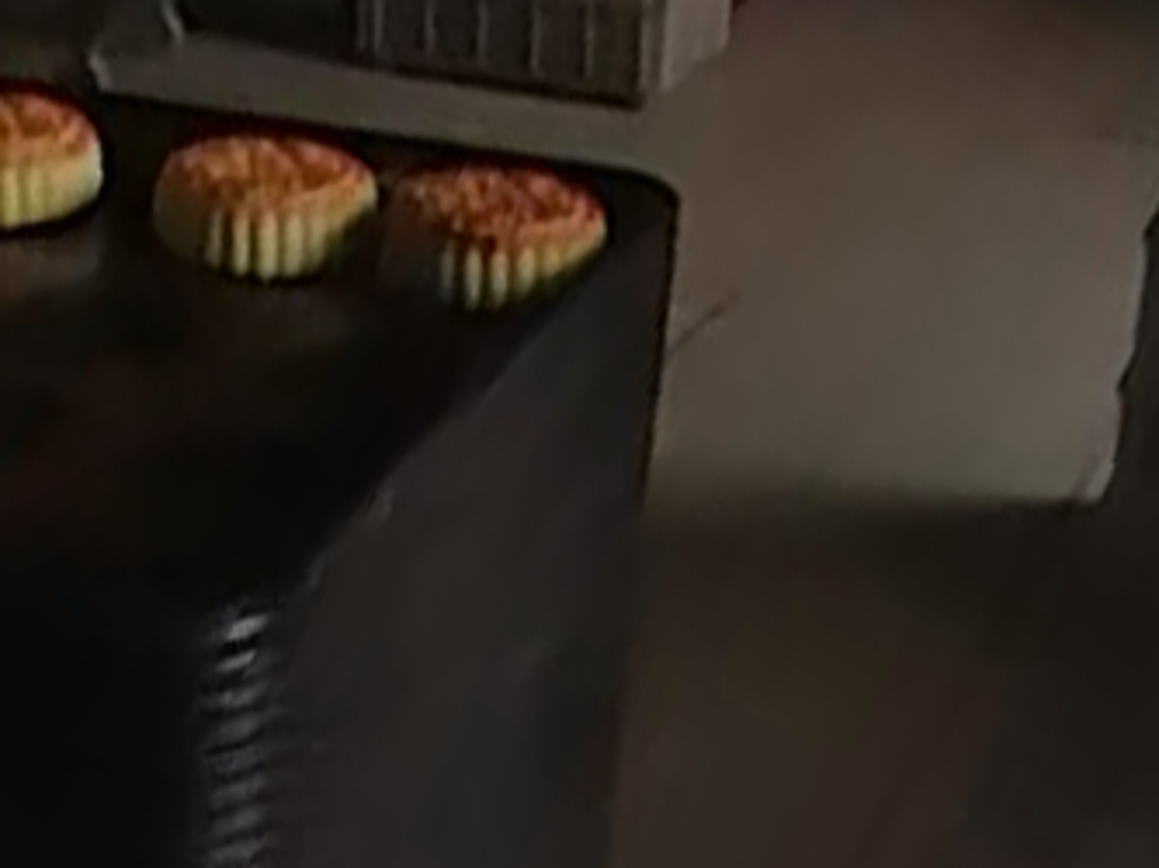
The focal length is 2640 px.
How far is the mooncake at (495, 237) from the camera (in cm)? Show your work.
Opposite edges: (383, 237), (608, 237)
True size ≈ 7.9 cm
Apparent size = 608 - 383 = 225 px
Distance = focal length · true size / apparent size = 2640 · 7.9 / 225 = 92.7 cm
